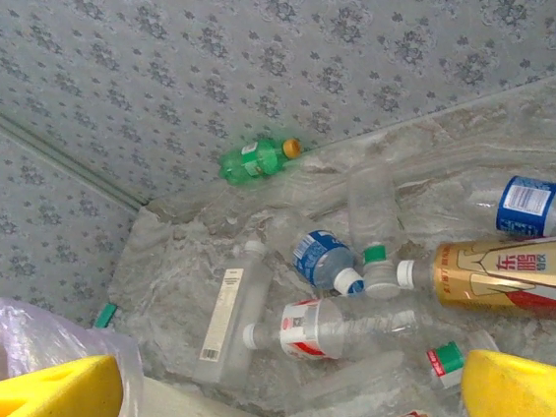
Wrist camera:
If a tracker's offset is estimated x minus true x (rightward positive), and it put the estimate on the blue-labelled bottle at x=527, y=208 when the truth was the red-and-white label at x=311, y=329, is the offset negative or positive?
positive

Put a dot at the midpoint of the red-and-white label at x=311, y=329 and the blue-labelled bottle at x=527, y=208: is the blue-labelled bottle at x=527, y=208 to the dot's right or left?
right

